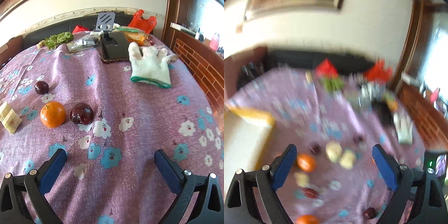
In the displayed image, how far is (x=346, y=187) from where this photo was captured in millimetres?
190

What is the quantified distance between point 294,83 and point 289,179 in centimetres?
47.2

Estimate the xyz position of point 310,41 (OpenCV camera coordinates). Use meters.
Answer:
(-0.394, -1.110, 1.370)

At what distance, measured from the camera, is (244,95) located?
347 mm

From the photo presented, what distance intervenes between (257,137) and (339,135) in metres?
0.24

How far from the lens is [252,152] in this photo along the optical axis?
19.2cm

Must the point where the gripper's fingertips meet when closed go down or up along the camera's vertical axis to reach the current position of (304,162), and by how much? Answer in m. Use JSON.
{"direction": "down", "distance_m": 0.065}

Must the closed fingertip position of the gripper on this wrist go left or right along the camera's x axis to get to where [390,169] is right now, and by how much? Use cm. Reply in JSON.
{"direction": "right", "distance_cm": 4.6}

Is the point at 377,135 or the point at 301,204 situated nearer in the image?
the point at 301,204

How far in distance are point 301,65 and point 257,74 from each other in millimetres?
647

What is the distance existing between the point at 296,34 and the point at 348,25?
0.82m

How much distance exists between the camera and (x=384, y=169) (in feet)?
0.25

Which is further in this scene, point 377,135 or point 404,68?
point 404,68

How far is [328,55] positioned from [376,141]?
4.471ft

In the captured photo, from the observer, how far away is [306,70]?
1.37m

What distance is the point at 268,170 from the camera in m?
0.05

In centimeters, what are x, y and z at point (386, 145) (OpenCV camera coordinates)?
(16.6, 10.7, 30.7)

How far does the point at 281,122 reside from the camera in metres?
0.30

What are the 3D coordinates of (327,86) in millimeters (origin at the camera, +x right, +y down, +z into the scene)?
(-40, -127, 516)

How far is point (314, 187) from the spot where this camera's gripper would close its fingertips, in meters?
0.14

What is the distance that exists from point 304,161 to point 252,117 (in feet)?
0.73

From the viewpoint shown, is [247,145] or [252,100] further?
[252,100]

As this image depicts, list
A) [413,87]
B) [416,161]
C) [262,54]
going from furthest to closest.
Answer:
[262,54], [413,87], [416,161]

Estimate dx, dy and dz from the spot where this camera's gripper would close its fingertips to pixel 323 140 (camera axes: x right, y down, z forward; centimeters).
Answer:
(-3.4, 3.9, 15.7)

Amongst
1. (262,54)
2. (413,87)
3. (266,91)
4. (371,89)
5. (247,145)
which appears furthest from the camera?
(262,54)

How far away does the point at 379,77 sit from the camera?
44.08 inches

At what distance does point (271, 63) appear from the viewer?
1250mm
